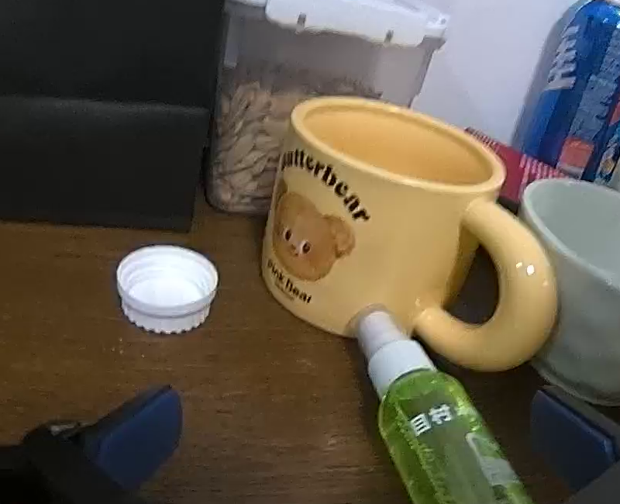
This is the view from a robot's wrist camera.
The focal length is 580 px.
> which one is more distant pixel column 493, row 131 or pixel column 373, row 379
pixel column 493, row 131
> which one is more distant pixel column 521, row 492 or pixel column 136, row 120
pixel column 136, row 120
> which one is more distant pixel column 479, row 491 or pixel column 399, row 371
pixel column 399, row 371
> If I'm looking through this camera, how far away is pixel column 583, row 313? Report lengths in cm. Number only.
20.1
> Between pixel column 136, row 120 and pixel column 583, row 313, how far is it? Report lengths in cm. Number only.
21.1
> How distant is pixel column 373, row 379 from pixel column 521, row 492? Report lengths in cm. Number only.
7.5
